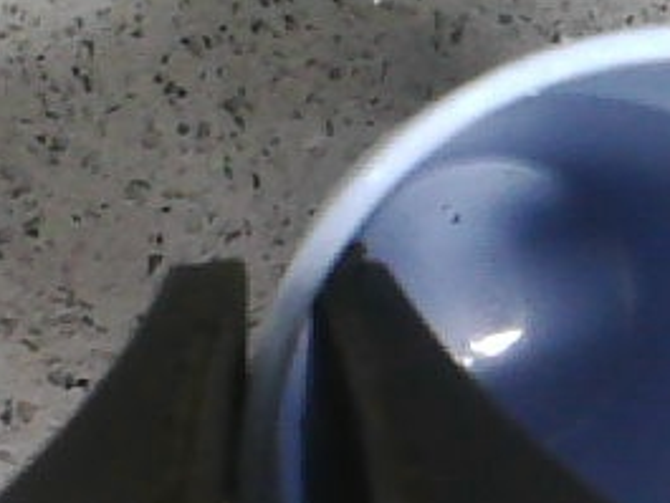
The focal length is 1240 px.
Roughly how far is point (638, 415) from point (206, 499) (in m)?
0.112

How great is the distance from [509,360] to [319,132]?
0.158 feet

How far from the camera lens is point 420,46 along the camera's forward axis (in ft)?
0.697

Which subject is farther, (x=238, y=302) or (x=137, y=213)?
(x=137, y=213)

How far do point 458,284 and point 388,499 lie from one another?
116mm

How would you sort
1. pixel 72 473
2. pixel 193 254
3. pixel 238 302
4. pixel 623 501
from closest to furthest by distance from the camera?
1. pixel 72 473
2. pixel 238 302
3. pixel 623 501
4. pixel 193 254

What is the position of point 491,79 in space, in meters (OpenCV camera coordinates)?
(0.015, -0.016, 0.117)

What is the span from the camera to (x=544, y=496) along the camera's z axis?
8.2 cm

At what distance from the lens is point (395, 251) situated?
0.192 meters

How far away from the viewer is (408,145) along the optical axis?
0.116 meters

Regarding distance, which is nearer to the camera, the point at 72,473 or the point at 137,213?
the point at 72,473

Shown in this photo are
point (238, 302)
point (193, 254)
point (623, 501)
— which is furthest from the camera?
point (193, 254)

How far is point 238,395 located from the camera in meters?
0.110

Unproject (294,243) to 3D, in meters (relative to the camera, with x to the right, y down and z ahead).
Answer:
(-0.007, -0.001, 0.210)

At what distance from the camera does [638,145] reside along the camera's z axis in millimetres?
164

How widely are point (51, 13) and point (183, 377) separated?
0.386ft

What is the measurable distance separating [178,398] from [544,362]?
11.2 centimetres

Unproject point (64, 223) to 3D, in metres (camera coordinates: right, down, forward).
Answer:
(-0.044, -0.004, 0.201)

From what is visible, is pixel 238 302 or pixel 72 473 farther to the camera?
pixel 238 302

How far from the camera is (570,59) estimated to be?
0.117m

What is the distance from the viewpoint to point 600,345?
0.195 metres

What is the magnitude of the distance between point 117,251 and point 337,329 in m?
0.105

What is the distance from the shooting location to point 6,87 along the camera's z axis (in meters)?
0.198
